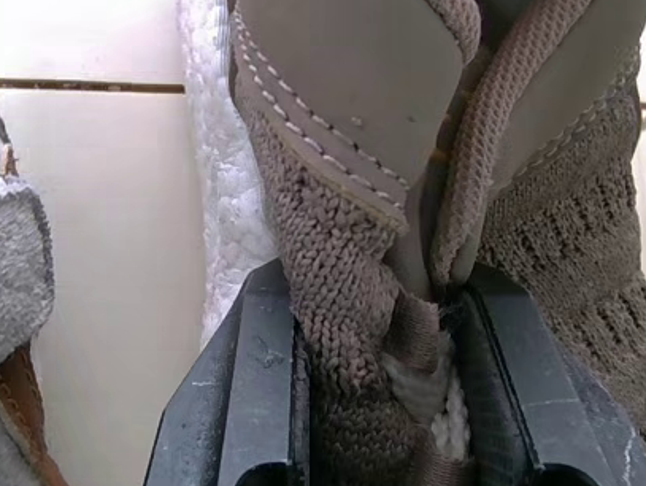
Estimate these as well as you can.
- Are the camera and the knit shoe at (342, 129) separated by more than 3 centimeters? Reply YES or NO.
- YES
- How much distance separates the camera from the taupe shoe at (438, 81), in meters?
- 0.063 meters
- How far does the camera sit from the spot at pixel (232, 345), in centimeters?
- 7.1 centimeters
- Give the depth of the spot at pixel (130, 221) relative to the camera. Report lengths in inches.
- 5.3 inches
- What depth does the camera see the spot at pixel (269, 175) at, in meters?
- 0.073 meters
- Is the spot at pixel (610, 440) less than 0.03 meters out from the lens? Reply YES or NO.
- NO
